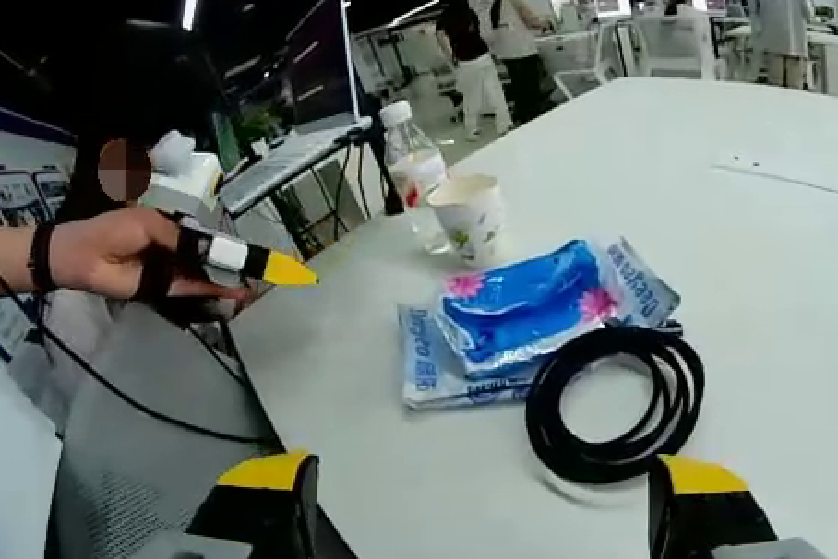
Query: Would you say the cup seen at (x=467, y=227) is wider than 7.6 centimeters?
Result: No
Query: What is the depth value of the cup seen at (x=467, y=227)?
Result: About 36.9 centimeters
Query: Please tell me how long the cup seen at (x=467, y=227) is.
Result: About 9.6 centimeters
